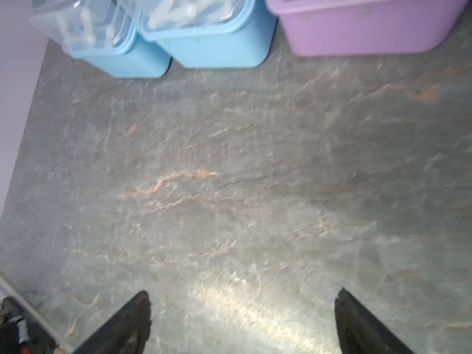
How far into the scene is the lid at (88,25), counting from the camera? Approximately 26.7 centimeters.
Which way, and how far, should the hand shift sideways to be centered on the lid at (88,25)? Left 19.3 centimeters.
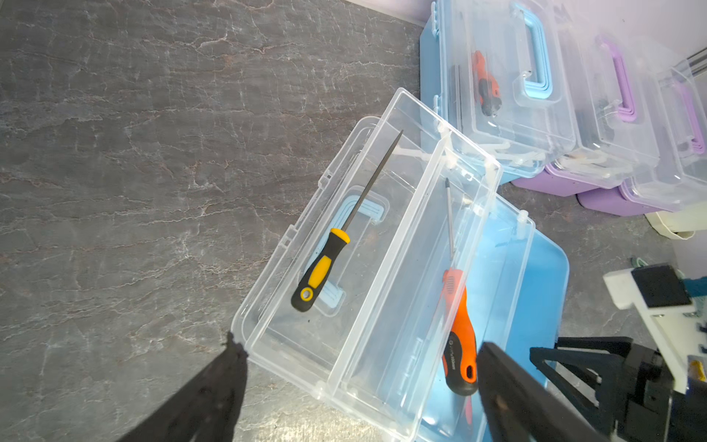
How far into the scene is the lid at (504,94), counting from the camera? Approximately 30.3 centimeters.
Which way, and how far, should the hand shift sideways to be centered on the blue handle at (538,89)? Right 22.2 centimeters.
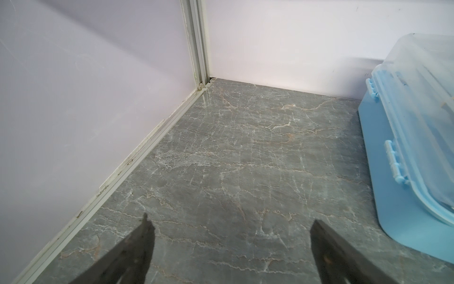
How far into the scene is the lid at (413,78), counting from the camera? Approximately 19.3 centimeters.
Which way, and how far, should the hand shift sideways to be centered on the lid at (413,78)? Right 22.7 centimeters.
